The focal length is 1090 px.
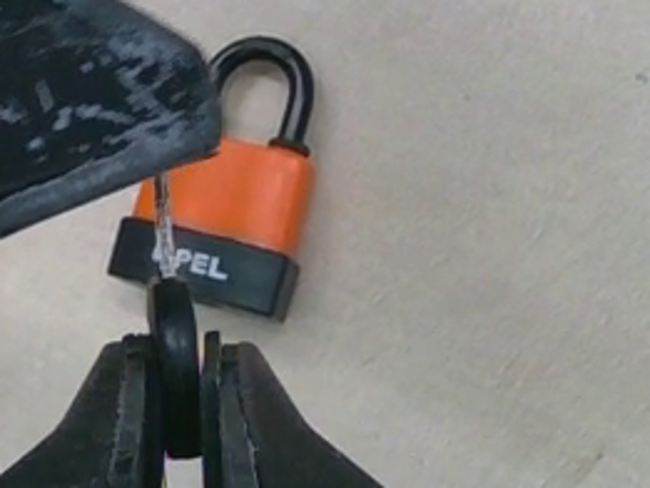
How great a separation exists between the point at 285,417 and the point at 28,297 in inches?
8.17

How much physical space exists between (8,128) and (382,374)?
180 mm

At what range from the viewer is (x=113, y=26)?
0.381 feet

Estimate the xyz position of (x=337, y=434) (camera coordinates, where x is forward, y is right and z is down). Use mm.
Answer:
(279, 2, 47)

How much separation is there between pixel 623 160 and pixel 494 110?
3.3 centimetres

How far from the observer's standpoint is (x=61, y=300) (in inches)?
11.78

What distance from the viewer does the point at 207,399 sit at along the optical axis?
0.116 meters

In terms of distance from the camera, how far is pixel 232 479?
0.092 m

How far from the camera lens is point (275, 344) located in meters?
0.285

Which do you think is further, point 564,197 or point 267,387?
point 564,197

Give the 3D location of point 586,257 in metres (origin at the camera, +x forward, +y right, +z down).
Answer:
(0.271, 0.062, 0.003)

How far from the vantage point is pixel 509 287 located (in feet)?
0.898

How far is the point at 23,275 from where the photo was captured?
0.302 m

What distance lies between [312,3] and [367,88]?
29 mm

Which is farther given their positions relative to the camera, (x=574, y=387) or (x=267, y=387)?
(x=574, y=387)

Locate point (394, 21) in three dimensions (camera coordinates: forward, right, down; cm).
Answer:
(28.7, 1.8, -5.9)

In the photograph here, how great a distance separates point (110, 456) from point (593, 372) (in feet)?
0.627

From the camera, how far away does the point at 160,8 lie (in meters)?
0.302

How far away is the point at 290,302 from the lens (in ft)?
0.907

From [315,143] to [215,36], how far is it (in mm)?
43
